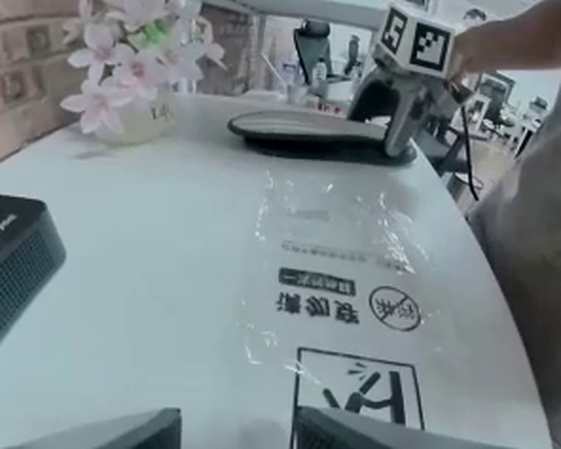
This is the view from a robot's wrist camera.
Operator: From where this photo was taken, how far away is the spot at pixel (362, 389)?
Robot: 140 mm
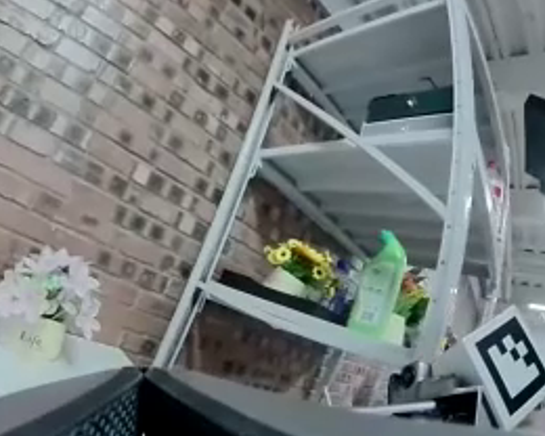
Operator: From where this photo was taken, how far away is the spot at pixel (118, 74)?
Robot: 691 mm
